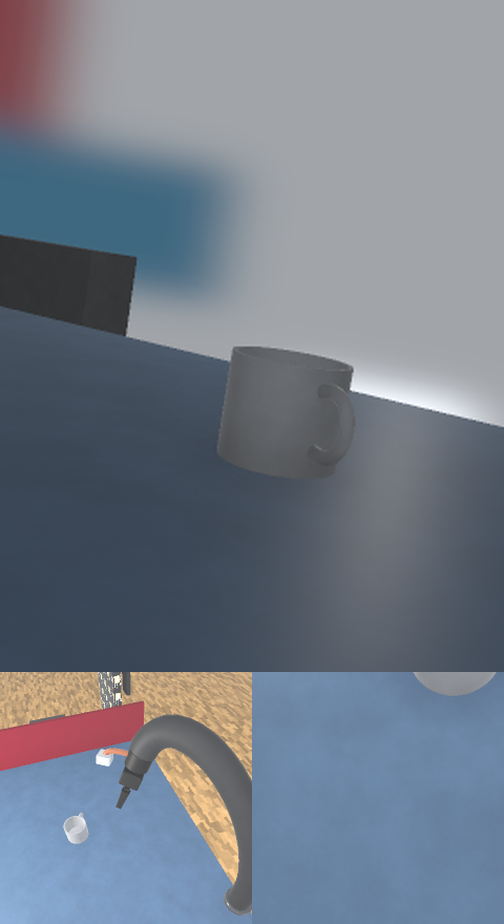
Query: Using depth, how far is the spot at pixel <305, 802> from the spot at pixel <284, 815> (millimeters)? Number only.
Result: 25
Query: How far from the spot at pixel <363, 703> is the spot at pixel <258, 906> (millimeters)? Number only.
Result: 227
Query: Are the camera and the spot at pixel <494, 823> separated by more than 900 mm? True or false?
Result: false
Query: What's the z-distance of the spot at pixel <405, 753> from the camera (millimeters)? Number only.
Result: 464
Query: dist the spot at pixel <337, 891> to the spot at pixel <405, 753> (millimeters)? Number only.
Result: 148
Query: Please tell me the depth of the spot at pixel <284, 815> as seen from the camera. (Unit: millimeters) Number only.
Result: 472
